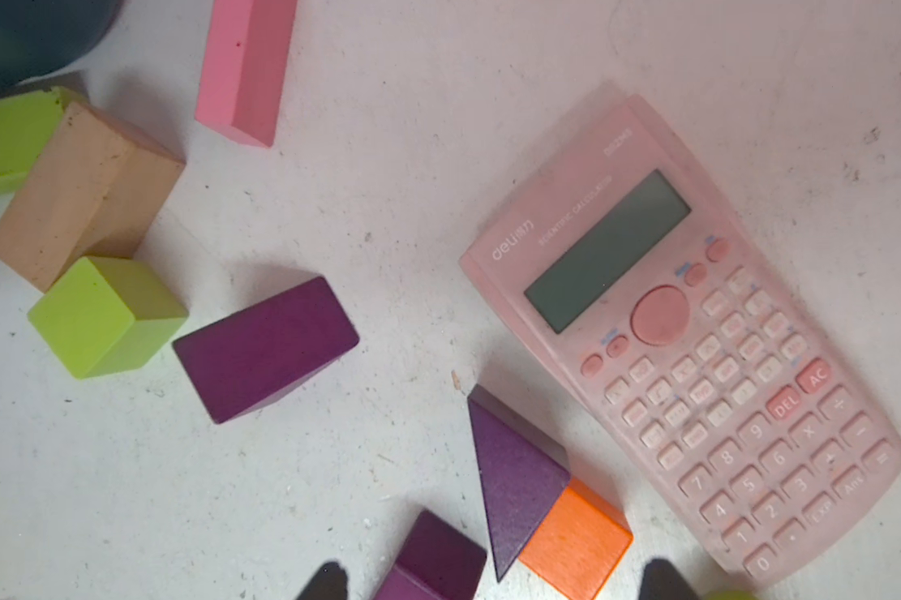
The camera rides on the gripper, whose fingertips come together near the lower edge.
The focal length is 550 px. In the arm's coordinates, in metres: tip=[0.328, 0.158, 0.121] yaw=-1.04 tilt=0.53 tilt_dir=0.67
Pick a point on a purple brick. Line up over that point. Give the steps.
Purple brick: pixel (277, 341)
Spot straight below the gripper: (516, 464)
Error right in the image ≈ -0.085 m
Error up in the image ≈ 0.037 m
Image right, in the arm's axes = (cos(yaw), sin(yaw)) = (cos(-1.04), sin(-1.04)) = (0.506, -0.862)
Image up, in the arm's axes = (-sin(yaw), cos(yaw)) = (0.862, 0.506)
Move = error right * image right + error up * image up = -0.085 * (0.506, -0.862) + 0.037 * (0.862, 0.506) = (-0.011, 0.092) m
New position = tip + move = (0.328, 0.158) + (-0.011, 0.092) = (0.317, 0.250) m
Distance to move = sqrt((-0.011)^2 + 0.092^2) = 0.093 m
Lined up to begin with (within 0.02 m)? 0.093 >= 0.02, so no
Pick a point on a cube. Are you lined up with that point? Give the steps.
Cube: pixel (99, 183)
Spot straight below the gripper: (516, 464)
Error right in the image ≈ -0.146 m
Error up in the image ≈ 0.088 m
Image right, in the arm's axes = (cos(yaw), sin(yaw)) = (cos(-1.04), sin(-1.04)) = (0.506, -0.862)
Image up, in the arm's axes = (-sin(yaw), cos(yaw)) = (0.862, 0.506)
Move = error right * image right + error up * image up = -0.146 * (0.506, -0.862) + 0.088 * (0.862, 0.506) = (0.002, 0.170) m
New position = tip + move = (0.328, 0.158) + (0.002, 0.170) = (0.330, 0.328) m
Distance to move = sqrt(0.002^2 + 0.170^2) = 0.170 m
Lined up (within 0.02 m)? 0.170 >= 0.02, so no
